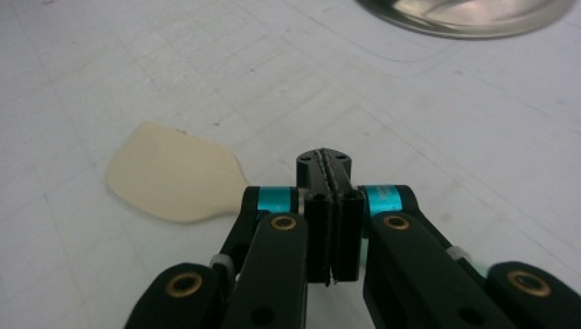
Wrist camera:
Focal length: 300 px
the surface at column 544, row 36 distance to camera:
164mm.
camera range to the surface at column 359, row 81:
157mm.
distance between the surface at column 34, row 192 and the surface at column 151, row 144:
57mm.
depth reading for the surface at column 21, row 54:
195mm.
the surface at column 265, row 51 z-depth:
176mm.
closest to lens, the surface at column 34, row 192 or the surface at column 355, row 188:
The surface at column 355, row 188.
